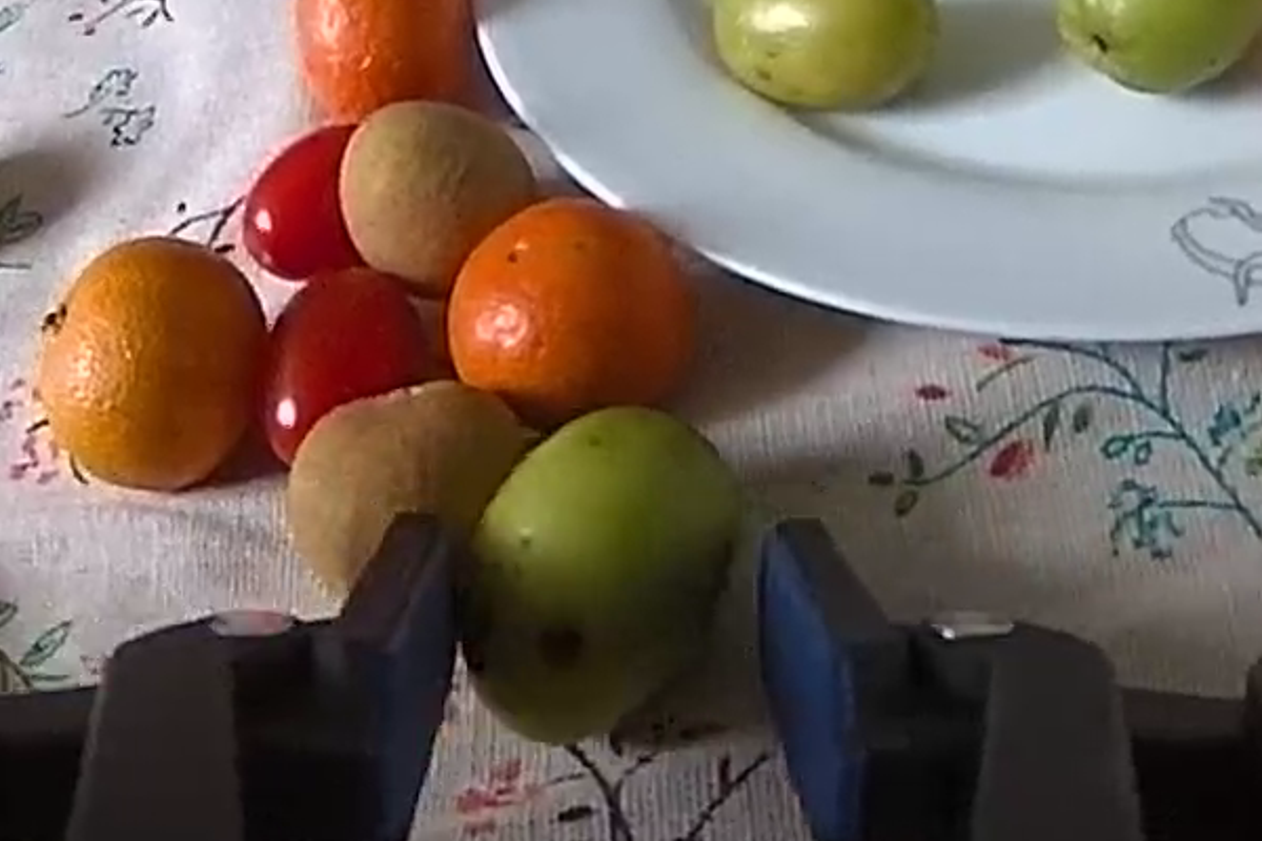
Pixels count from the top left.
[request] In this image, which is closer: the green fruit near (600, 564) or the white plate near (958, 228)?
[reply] The green fruit.
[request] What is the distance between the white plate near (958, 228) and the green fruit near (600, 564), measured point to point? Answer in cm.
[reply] 7.6 centimeters.
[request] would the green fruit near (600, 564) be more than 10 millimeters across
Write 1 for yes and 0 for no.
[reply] 1
